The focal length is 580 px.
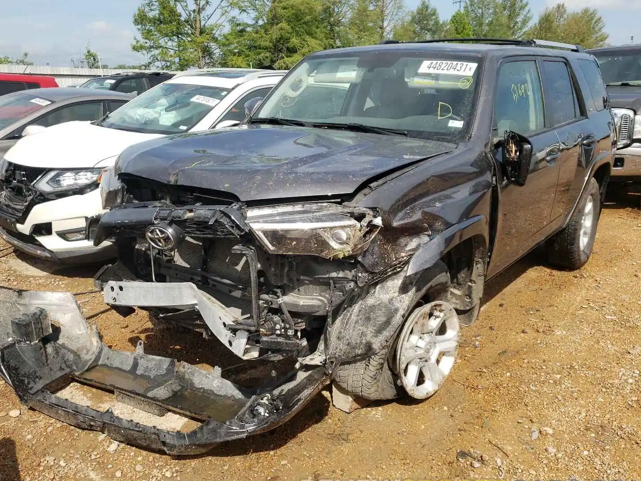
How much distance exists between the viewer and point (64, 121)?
7285 mm

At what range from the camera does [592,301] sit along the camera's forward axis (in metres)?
4.96

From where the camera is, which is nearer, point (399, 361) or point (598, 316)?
point (399, 361)

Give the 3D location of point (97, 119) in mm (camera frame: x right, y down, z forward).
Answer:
(-2814, -1519, 7253)

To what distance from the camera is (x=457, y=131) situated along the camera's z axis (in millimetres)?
3470

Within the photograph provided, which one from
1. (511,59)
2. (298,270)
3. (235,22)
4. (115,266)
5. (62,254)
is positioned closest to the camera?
(298,270)

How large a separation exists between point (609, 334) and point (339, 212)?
9.38ft

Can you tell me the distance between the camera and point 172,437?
253 cm

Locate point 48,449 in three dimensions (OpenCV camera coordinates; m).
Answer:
(-1.41, 1.08, 2.94)

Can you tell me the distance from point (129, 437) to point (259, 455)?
66 centimetres

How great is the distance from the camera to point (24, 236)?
5.10 metres

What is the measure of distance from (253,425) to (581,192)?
3.82 metres

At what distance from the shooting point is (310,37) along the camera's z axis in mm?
36784

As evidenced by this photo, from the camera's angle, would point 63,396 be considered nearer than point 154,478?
No

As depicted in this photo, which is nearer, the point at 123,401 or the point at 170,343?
the point at 123,401

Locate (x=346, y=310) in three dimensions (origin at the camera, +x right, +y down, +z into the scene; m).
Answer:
(0.12, 0.33, 2.68)

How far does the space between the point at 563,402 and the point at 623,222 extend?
16.7ft

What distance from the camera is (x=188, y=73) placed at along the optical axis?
22.5ft

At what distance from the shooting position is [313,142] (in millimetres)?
3272

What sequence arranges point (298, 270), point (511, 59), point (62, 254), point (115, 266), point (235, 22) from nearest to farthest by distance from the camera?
point (298, 270)
point (115, 266)
point (511, 59)
point (62, 254)
point (235, 22)

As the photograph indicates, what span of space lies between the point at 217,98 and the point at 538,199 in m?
3.37

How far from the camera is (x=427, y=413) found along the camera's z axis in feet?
10.8

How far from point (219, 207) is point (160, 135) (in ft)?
10.7
